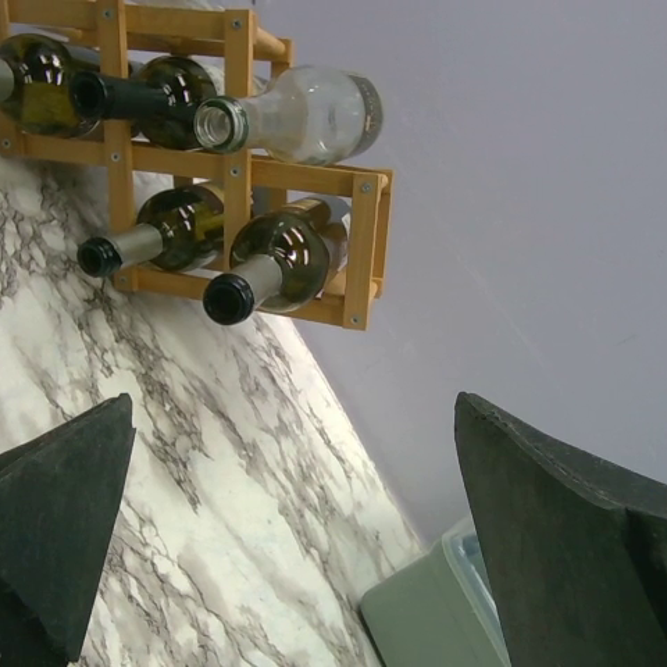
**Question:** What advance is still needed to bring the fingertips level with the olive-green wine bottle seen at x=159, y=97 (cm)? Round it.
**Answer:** Roughly 32 cm ahead of the tips.

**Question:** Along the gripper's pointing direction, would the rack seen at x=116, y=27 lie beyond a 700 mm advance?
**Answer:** nope

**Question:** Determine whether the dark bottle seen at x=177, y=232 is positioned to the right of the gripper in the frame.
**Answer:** nope

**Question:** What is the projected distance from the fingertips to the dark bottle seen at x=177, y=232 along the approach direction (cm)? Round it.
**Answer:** About 28 cm, forward only.

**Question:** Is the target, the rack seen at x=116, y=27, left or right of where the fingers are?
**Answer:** Left, no doubt.

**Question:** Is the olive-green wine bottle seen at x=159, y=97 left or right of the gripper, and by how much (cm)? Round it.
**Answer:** Estimate: 11 cm to the left.

